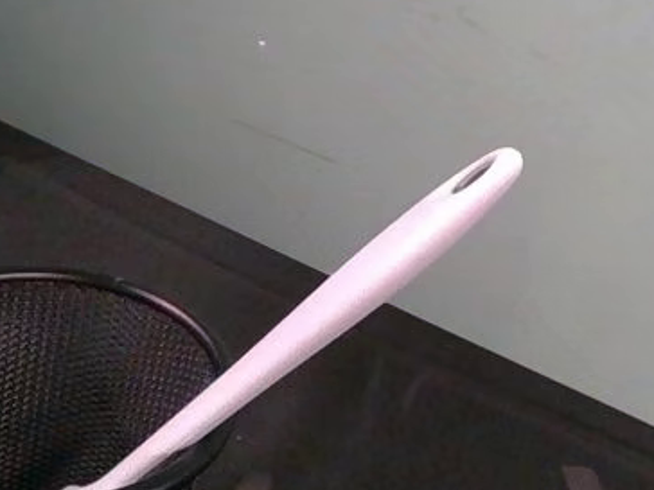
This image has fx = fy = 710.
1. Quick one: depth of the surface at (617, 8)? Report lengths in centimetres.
60.4
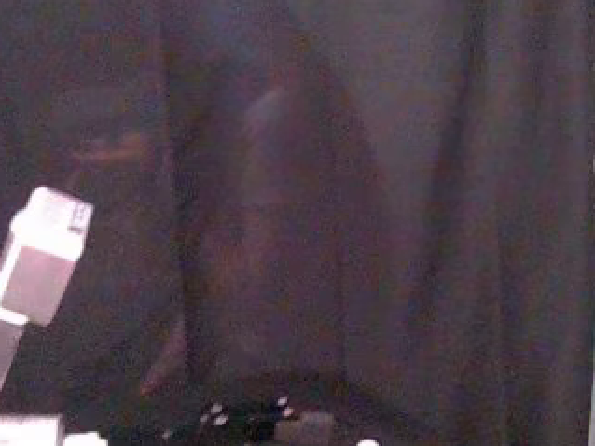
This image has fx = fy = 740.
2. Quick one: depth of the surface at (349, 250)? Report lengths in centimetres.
89.2
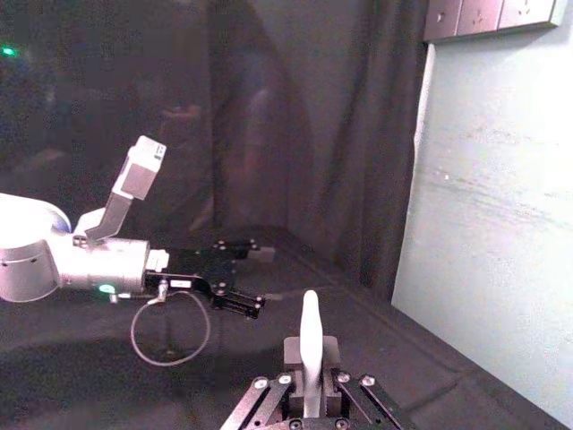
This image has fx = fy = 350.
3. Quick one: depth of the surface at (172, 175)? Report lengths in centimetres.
80.7
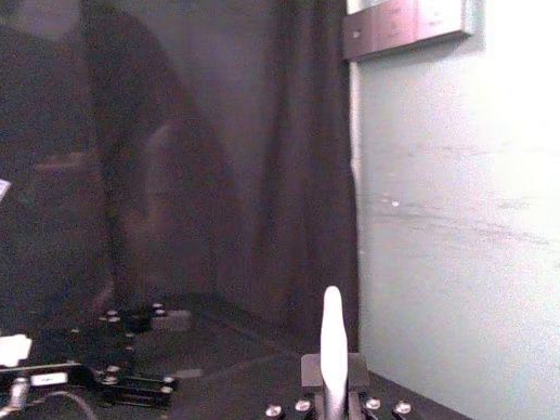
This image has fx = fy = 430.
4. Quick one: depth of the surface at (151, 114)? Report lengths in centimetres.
79.8
